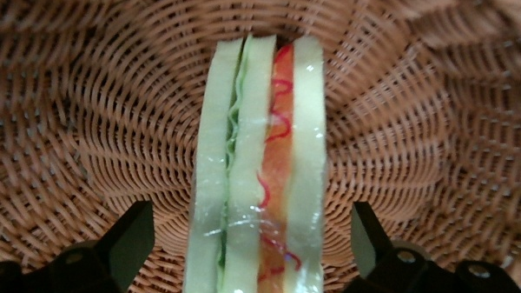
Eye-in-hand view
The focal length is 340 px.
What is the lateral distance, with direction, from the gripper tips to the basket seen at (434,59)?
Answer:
3.3 in right
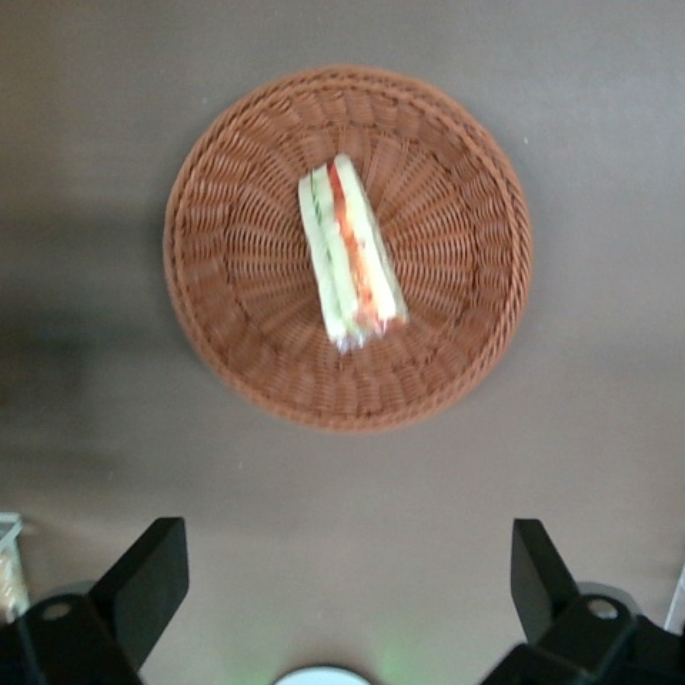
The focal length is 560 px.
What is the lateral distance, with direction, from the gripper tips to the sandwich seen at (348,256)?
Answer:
0.8 in left
